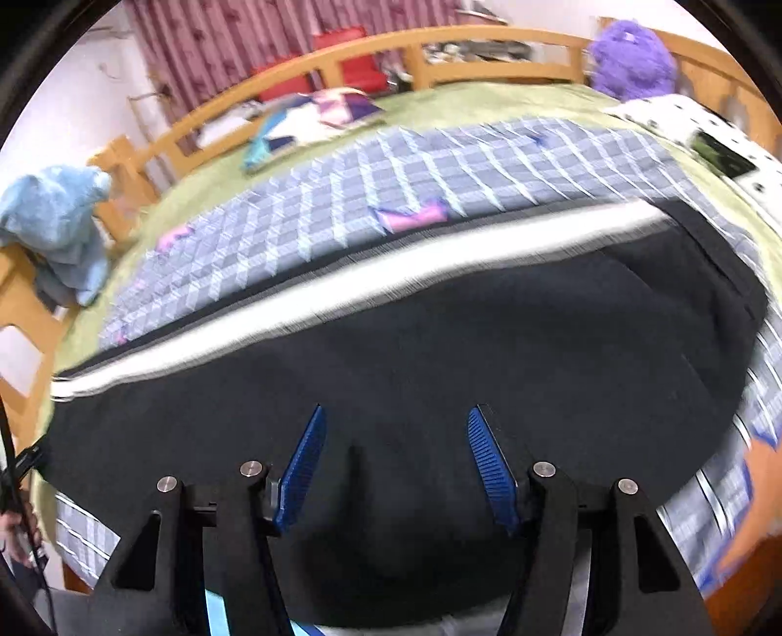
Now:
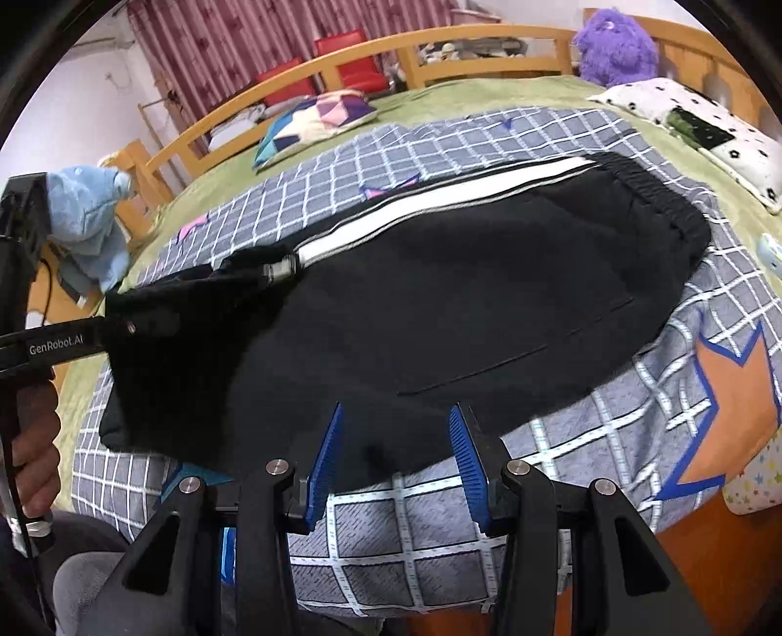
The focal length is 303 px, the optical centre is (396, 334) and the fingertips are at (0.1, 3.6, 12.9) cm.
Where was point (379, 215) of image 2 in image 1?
[408, 256]
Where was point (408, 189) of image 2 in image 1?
[441, 224]
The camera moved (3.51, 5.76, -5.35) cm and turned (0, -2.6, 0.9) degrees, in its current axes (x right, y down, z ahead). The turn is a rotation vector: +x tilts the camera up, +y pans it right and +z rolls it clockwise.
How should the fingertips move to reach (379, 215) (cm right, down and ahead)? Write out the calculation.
Same point in image 1: (408, 256)
Lens distortion: too large to triangulate
Estimated depth: about 28.5 cm
Right of the camera: about -1.7 cm
Down from the camera: about -11.8 cm
Offset = (right, down, depth) - fingertips = (-1.7, -11.8, 28.5) - (0.1, 3.6, 12.9) = (-1.8, -15.4, 15.6) cm
If I closed now, would that point be between the fingertips? no
